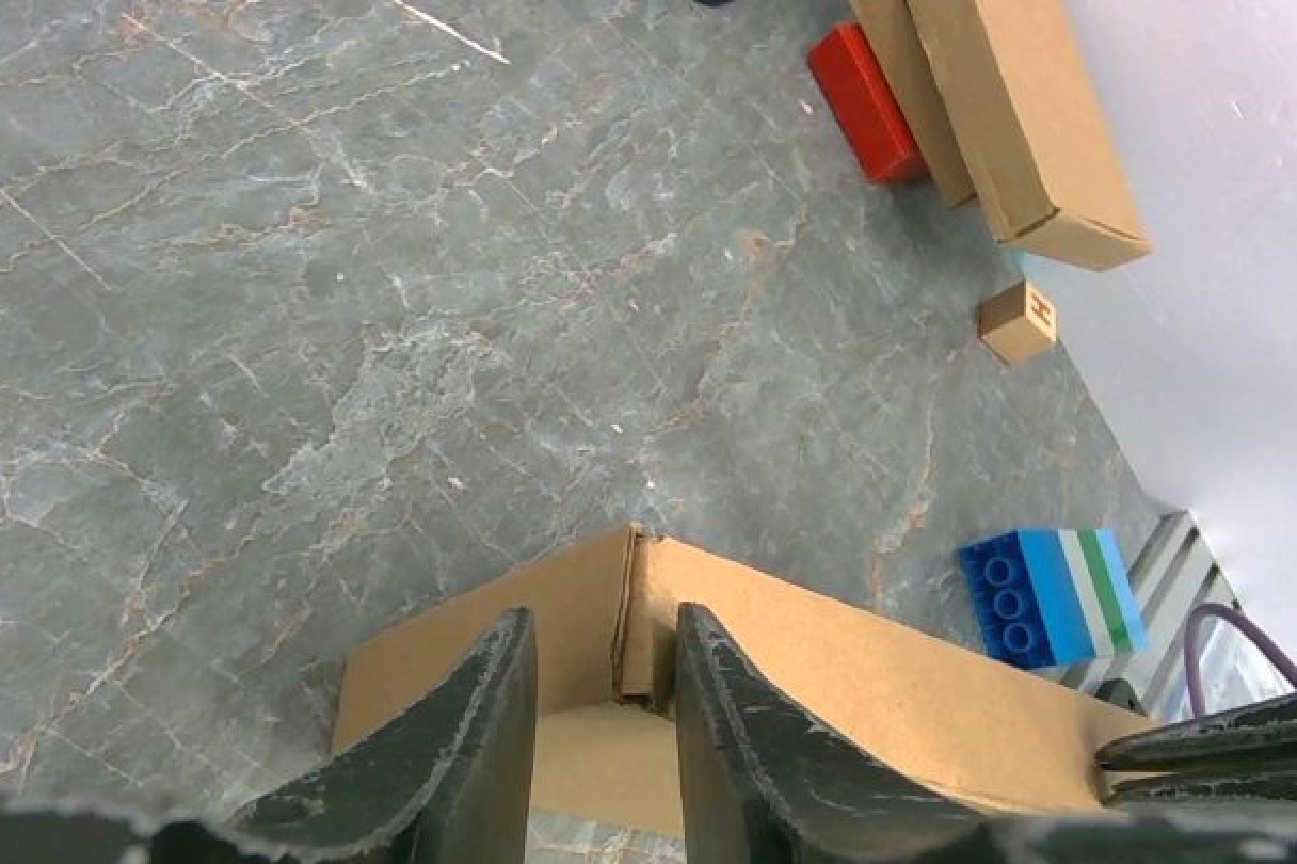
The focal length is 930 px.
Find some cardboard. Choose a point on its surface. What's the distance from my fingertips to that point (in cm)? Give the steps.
Where the fingertips would meet: at (602, 630), depth: about 14.9 cm
Cardboard: at (1016, 318), depth: about 51.7 cm
Ahead = object depth - fingertip depth = 51.7 - 14.9 = 36.8 cm
Right of the fingertips: about 22.8 cm
Down from the fingertips: about -12.9 cm
Total distance = sqrt(ahead^2 + right^2 + down^2) = sqrt(36.8^2 + 22.8^2 + (-12.9)^2) = 45.2 cm
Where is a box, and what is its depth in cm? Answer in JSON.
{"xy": [967, 724], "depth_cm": 18.5}
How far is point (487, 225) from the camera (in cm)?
33.2
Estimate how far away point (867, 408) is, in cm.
44.1
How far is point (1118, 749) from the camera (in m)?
0.205
